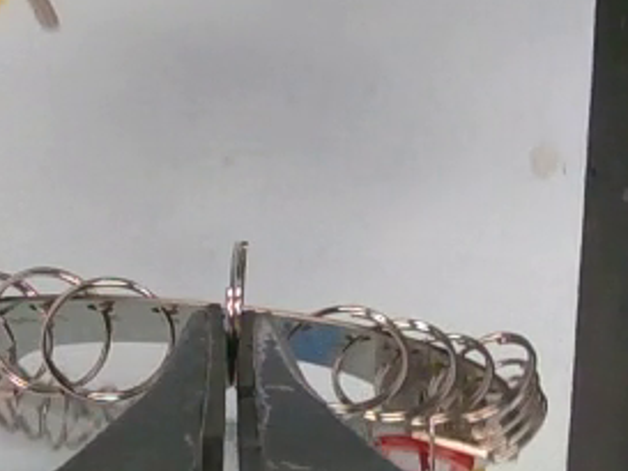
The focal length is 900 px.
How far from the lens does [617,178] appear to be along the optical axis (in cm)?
35.1

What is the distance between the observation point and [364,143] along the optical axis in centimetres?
35.3

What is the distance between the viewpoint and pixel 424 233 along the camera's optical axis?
33.9 centimetres

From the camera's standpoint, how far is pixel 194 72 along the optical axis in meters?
0.366

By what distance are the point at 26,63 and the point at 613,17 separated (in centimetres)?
24.5

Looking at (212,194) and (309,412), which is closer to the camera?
(309,412)

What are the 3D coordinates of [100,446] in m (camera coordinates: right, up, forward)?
(-0.022, -0.021, 0.090)

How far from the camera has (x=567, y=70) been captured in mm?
366

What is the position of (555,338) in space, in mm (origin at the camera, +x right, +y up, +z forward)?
(84, -36, 323)

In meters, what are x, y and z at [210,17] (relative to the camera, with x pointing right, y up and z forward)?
(-0.044, 0.092, 0.376)

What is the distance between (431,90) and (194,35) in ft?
0.330

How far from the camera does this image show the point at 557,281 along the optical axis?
0.331 meters

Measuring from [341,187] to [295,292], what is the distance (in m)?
0.046

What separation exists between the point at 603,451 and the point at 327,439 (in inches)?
9.58

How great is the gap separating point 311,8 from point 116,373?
0.172 metres

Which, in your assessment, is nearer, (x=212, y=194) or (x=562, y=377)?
(x=562, y=377)

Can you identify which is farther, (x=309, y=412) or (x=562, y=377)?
(x=562, y=377)

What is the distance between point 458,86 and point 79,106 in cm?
15.3

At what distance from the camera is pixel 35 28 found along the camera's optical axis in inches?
14.79

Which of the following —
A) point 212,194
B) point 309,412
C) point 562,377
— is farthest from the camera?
point 212,194

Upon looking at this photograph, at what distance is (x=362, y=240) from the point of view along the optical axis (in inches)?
13.29

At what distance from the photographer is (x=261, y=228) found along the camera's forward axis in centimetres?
33.9

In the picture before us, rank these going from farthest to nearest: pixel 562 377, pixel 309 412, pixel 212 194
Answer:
1. pixel 212 194
2. pixel 562 377
3. pixel 309 412
